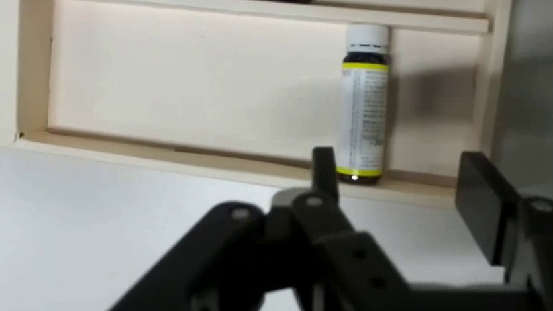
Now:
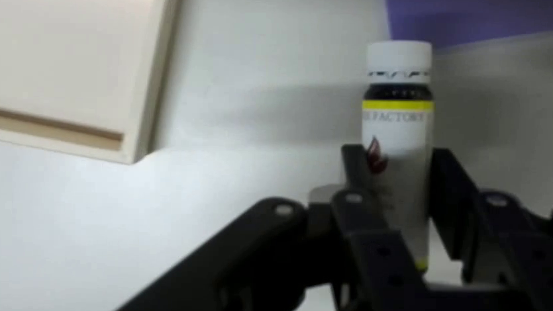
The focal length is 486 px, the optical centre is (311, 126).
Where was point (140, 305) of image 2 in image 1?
on the gripper
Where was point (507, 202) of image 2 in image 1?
on the gripper
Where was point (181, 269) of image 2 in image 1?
on the gripper
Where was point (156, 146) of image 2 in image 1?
hidden
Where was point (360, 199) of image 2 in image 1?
on the gripper
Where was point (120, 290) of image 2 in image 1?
out of view
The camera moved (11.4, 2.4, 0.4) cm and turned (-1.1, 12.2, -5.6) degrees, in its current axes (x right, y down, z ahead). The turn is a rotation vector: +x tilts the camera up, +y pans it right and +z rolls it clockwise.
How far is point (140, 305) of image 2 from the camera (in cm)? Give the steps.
Match in image 1: it moves with the camera, so can't triangulate
Estimated depth: about 8.7 cm
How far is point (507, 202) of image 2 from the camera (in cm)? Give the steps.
Match in image 1: it moves with the camera, so can't triangulate
Estimated depth: about 12.7 cm
